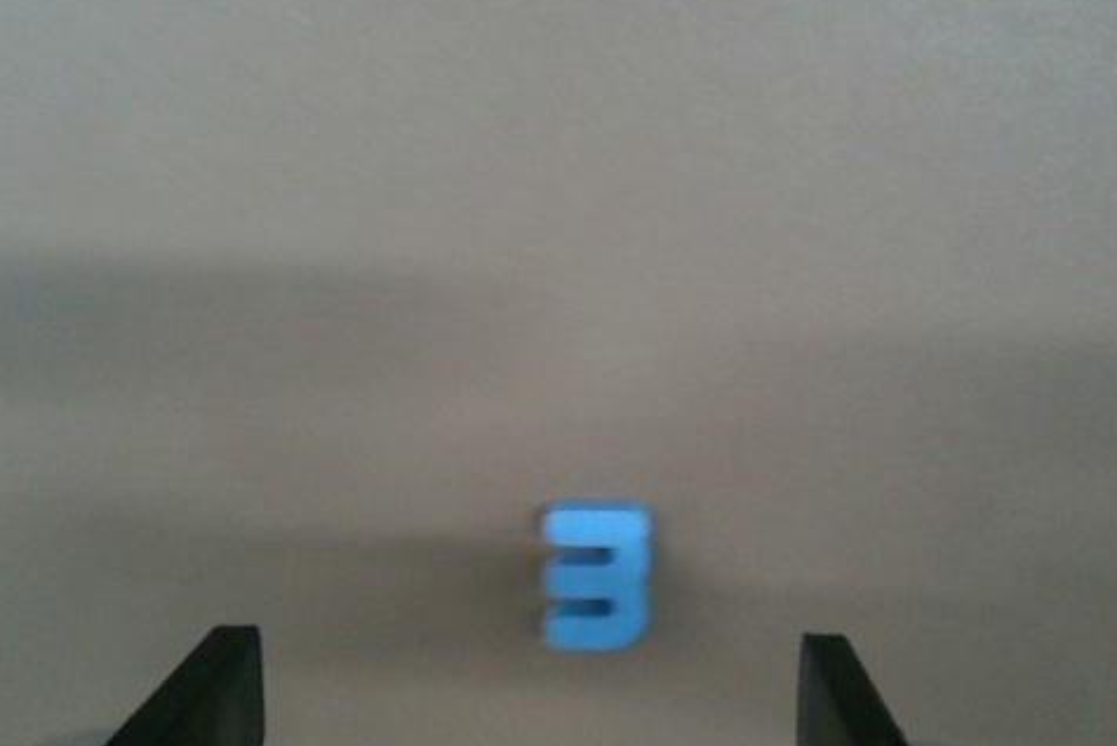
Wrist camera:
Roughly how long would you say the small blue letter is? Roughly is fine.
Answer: Based on the photo, the length of the small blue letter is estimated at 0.04 m.
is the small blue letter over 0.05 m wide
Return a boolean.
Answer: false
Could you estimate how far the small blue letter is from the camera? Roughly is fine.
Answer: The small blue letter sits 0.21 m from the camera.
